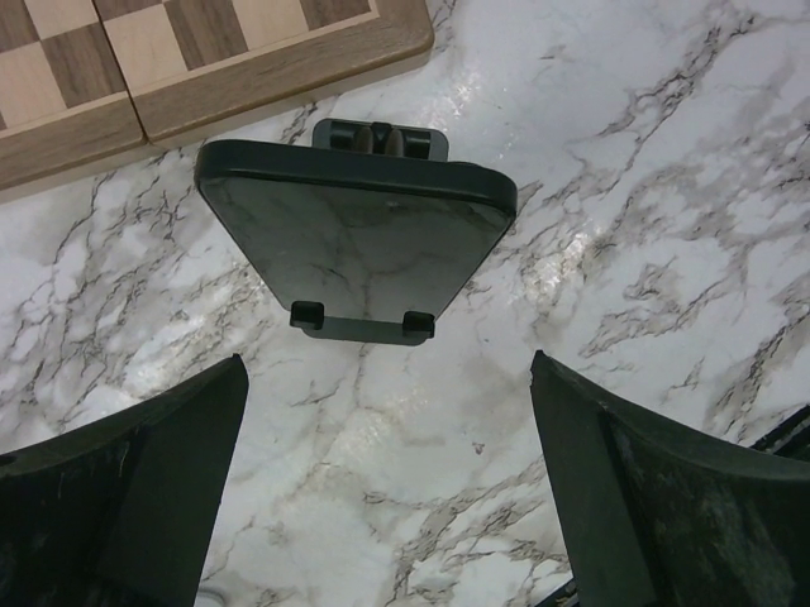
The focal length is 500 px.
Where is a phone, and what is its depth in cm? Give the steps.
Pixel: (377, 239)
Endpoints: (221, 222), (490, 250)
Span in the image = √((490 − 221)² + (250 − 222)²) = 270 px
Real span ≈ 6.8 cm
Depth = focal length × real span / span in the image = 500 × 6.8 / 270 = 12.6 cm
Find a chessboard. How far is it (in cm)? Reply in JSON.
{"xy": [105, 79], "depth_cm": 22.6}
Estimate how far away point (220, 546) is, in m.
0.293
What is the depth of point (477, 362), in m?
0.282
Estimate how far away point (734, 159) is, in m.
0.271
